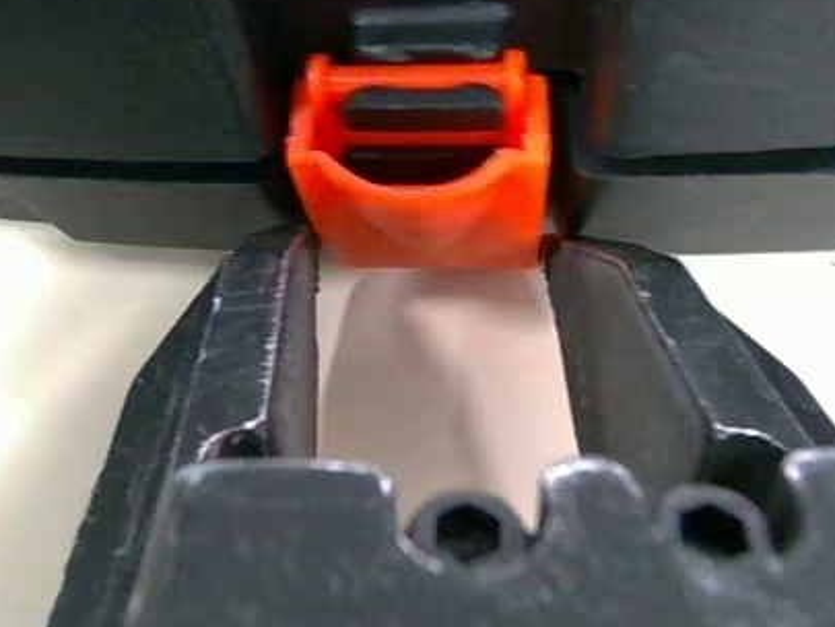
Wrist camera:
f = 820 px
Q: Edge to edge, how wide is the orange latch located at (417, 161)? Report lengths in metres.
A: 0.026 metres
